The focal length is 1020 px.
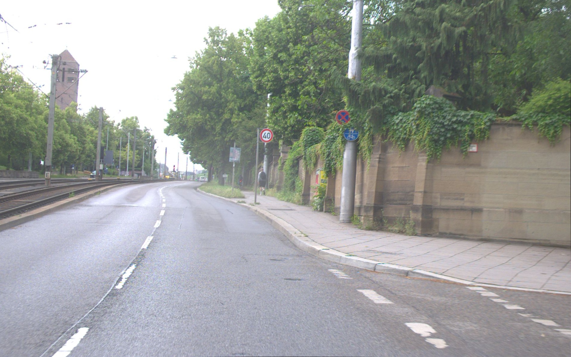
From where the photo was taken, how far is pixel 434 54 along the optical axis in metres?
24.3

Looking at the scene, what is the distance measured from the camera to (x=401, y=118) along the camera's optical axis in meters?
25.1

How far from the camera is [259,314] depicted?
1065 cm

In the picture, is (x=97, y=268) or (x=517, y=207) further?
(x=517, y=207)

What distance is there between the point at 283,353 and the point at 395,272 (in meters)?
7.48

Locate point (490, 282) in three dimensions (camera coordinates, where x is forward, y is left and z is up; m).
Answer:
(14.79, -3.00, -1.55)

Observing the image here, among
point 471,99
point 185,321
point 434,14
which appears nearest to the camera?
point 185,321

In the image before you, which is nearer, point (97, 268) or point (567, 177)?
point (97, 268)

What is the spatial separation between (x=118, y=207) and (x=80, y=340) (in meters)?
24.0

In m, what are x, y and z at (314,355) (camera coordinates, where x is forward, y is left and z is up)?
(8.36, -0.25, -1.48)

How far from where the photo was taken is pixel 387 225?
25232 millimetres

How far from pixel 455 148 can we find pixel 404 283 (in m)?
9.82

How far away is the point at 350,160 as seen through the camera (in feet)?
104

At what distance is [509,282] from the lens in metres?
15.0

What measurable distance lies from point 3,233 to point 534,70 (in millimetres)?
18056

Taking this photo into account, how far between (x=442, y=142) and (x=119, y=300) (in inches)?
528

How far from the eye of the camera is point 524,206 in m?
23.0

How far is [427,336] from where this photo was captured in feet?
30.8

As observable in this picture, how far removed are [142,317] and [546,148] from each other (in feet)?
48.2

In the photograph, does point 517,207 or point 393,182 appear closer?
point 517,207

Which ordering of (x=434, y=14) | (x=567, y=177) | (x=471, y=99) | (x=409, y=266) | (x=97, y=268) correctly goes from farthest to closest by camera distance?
(x=471, y=99), (x=434, y=14), (x=567, y=177), (x=409, y=266), (x=97, y=268)

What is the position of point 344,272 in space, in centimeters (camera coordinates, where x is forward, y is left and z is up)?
(1581, -95, -150)

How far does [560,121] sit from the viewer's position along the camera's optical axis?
74.4 feet
